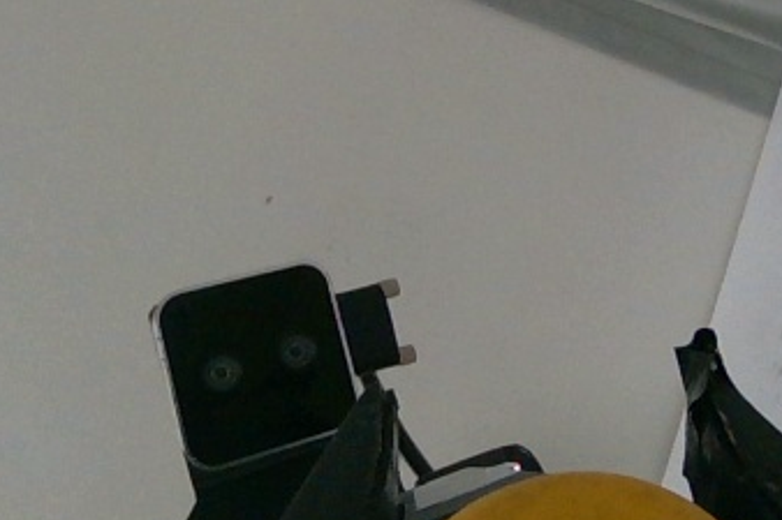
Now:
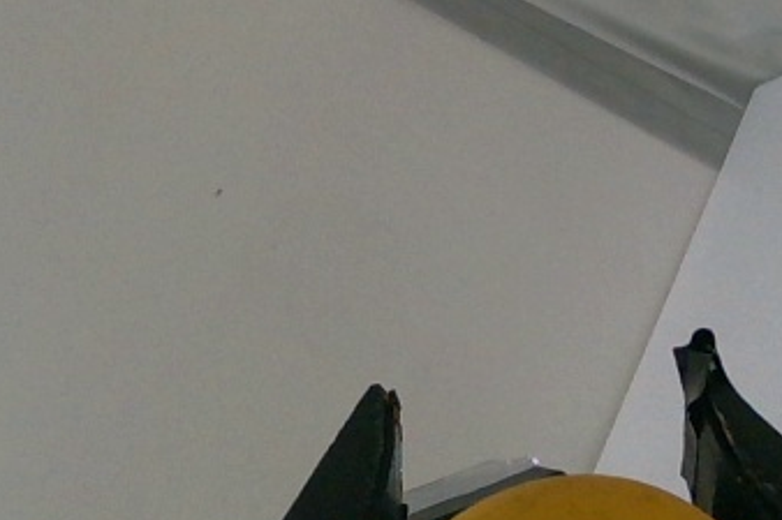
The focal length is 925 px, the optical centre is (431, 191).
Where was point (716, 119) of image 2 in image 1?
[761, 65]
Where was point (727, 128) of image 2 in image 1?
[774, 74]
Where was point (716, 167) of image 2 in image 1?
[766, 115]
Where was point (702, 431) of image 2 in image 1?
on the gripper
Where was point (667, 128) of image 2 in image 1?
[711, 81]
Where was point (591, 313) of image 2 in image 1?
[654, 277]
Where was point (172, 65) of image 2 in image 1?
[207, 80]
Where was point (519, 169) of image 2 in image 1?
[564, 141]
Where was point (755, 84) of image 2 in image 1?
out of view
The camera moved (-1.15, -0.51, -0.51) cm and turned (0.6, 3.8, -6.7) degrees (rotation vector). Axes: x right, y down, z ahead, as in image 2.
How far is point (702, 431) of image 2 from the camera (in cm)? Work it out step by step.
Same point in image 1: it moves with the camera, so can't triangulate
Depth by eye ≈ 9.7 cm
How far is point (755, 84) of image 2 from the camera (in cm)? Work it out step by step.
Same point in image 1: out of view, so can't triangulate
Depth by eye ≈ 88.9 cm
